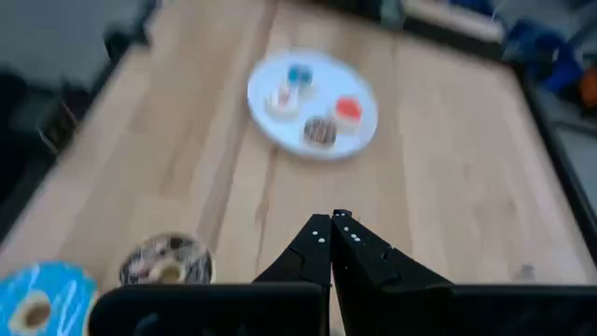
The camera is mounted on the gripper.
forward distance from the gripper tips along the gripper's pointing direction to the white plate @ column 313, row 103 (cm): 35.6
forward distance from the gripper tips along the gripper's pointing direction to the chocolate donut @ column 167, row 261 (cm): 12.7
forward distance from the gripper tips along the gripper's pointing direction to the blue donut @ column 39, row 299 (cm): 8.7
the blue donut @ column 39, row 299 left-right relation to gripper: left
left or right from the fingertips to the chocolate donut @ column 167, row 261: left
